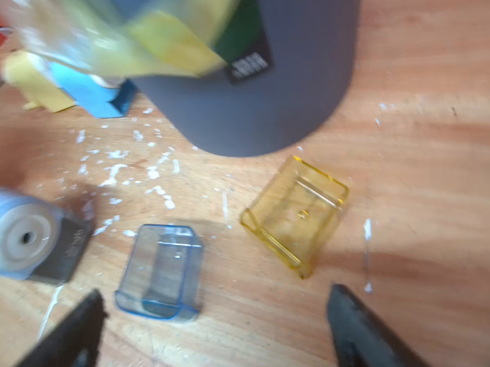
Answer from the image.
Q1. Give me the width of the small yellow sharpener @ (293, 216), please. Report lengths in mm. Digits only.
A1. 58

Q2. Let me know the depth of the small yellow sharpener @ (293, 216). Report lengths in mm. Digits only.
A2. 204

